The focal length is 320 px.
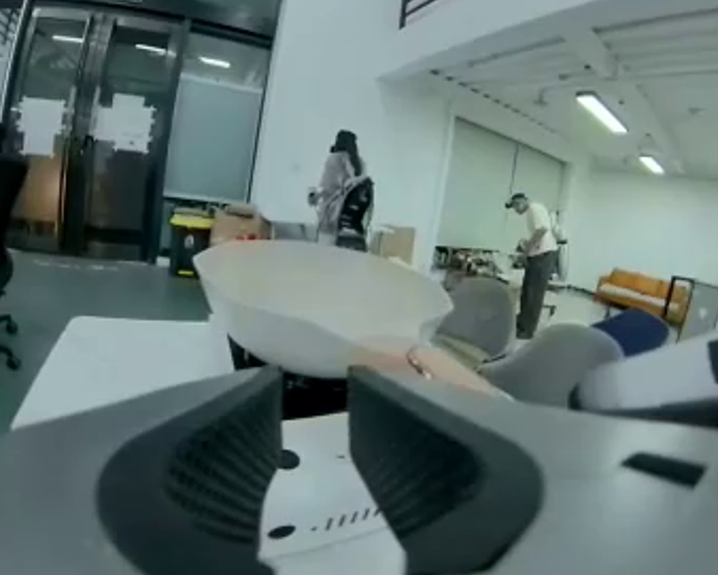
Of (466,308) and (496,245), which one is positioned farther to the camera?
(496,245)

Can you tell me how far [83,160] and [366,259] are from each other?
311.8 cm

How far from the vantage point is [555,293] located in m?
5.141

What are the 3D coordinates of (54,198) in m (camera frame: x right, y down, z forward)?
(-2.768, -0.668, 2.083)

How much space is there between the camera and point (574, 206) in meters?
5.330

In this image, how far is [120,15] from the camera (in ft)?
5.656

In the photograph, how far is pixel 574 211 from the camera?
211.70 inches

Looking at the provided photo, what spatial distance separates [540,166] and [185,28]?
5348 mm

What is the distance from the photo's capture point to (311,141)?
2798mm

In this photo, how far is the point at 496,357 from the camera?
3.176 ft

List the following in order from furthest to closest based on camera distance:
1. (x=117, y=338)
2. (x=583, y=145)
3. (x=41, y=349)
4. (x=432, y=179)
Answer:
(x=583, y=145) > (x=432, y=179) > (x=41, y=349) > (x=117, y=338)

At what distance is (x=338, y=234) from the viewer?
86.99 inches

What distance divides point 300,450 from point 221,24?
3.431 m

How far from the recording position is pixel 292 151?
2.763 m

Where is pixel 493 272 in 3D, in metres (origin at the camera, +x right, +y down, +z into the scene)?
(1.877, -0.160, 4.402)

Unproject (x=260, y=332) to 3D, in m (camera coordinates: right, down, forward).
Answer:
(-0.084, 0.041, 0.273)

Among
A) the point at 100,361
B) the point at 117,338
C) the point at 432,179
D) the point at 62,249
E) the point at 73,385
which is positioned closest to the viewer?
the point at 73,385

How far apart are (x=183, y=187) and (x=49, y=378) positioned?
288.6 centimetres

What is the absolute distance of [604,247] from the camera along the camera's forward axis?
5.140m

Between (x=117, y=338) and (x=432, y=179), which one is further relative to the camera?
(x=432, y=179)

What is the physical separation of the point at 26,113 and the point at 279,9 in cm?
270.9

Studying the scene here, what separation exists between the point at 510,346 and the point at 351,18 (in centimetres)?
326.9

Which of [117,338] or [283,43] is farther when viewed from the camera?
[283,43]
